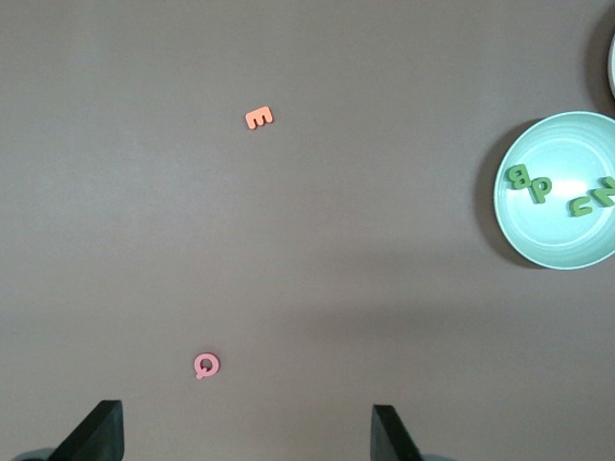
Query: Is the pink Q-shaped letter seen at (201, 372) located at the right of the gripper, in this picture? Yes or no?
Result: no
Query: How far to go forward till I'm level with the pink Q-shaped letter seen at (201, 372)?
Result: Roughly 394 mm.
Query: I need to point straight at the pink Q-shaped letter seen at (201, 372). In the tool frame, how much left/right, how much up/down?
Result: Left by 88 mm, then down by 116 mm.
